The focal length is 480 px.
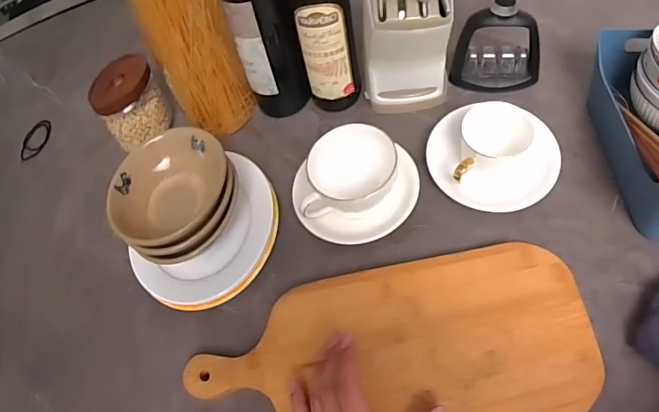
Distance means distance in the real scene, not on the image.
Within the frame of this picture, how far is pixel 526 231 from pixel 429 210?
10.0 cm

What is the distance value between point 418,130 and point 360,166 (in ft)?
0.370

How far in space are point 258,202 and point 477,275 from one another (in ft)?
0.773

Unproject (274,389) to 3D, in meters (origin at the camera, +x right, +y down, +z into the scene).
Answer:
(-0.059, 0.162, 0.412)

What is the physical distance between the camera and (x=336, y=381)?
356 mm

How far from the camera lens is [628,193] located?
16.80 inches

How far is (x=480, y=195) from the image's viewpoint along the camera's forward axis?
1.487ft

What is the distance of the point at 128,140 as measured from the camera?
576mm

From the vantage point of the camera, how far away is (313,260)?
484mm

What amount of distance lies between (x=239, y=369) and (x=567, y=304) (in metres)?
0.313

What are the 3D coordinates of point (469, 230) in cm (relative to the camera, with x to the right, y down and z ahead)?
(13.8, 2.5, 45.6)

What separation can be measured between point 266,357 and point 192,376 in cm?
8.0

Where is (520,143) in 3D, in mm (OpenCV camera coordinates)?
(189, -63, 446)

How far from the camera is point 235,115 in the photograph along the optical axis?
0.589 meters

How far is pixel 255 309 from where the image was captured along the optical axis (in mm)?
463

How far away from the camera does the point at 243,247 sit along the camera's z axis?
482 millimetres

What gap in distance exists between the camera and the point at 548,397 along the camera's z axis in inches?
13.82
